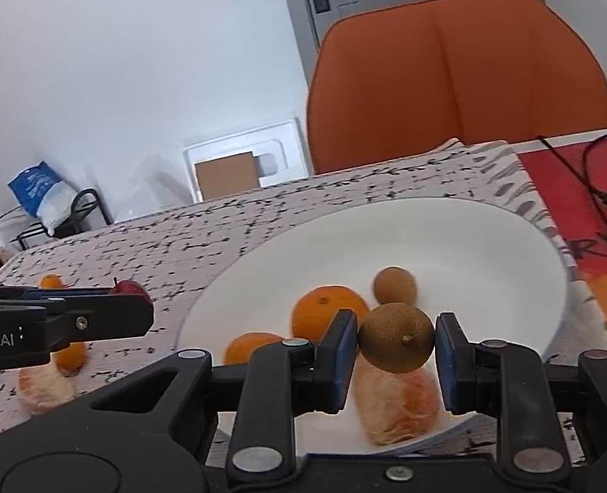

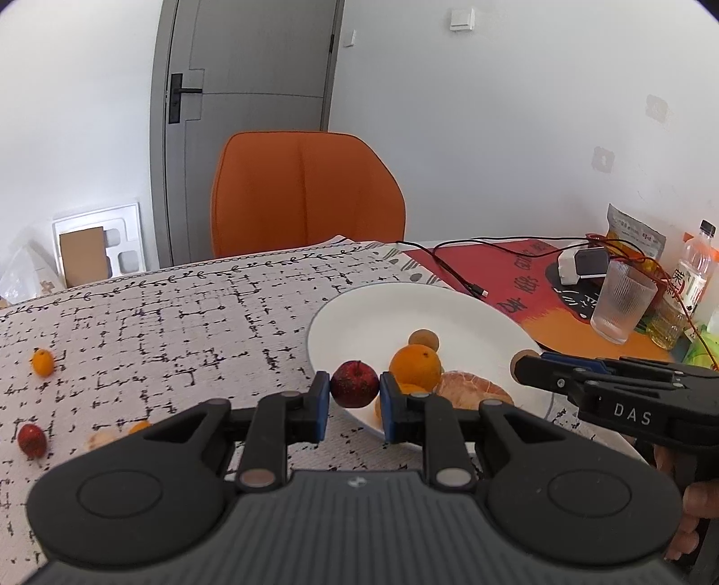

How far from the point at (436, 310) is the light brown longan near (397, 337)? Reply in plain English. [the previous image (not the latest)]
~144mm
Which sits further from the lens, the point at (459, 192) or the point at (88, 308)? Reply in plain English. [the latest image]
The point at (459, 192) is the farther one.
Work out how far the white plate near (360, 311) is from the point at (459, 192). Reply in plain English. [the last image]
Somewhere around 824mm.
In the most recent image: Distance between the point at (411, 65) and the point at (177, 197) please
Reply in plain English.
It's about 1161mm.
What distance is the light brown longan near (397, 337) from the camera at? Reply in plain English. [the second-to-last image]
The camera is 121mm from the light brown longan near (397, 337).
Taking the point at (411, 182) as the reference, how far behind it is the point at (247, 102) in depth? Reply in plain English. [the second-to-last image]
I'd say 1277mm.
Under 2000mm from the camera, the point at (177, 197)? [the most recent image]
yes
